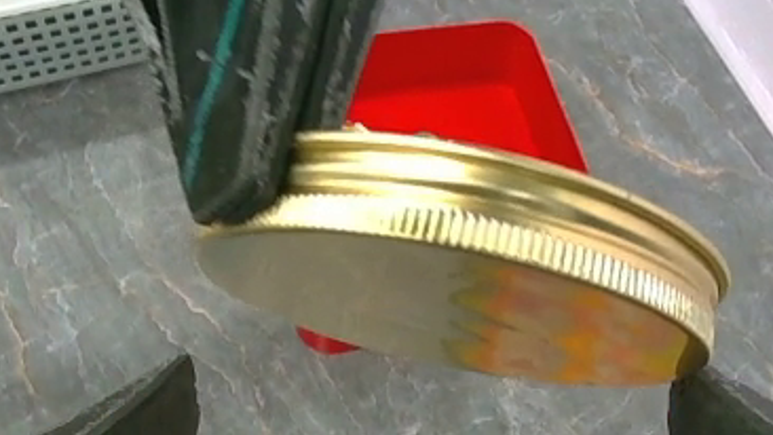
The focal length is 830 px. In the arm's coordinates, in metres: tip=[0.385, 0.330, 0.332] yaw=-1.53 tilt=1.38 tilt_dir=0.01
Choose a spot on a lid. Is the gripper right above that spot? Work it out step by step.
Lid: at (459, 260)
Spot straight below the gripper: (433, 387)
Error right in the image ≈ -0.005 m, ignoring height (the point only appears right of the landing spot because of the viewpoint)
Error up in the image ≈ -0.007 m, ignoring height (the point only appears above the landing spot because of the viewpoint)
Image right, in the arm's axes = (cos(yaw), sin(yaw)) = (cos(-1.53), sin(-1.53)) = (0.041, -0.999)
Image up, in the arm's axes = (-sin(yaw), cos(yaw)) = (0.999, 0.041)
Move = error right × image right + error up × image up = -0.005 × (0.041, -0.999) + (-0.007) × (0.999, 0.041) = (-0.007, 0.005) m
Goal = tip + move = (0.385, 0.330) + (-0.007, 0.005) = (0.378, 0.335) m
Distance to move = √((-0.007)² + 0.005²) = 0.009 m
Lined up (within 0.02 m)? 0.009 < 0.02, so yes
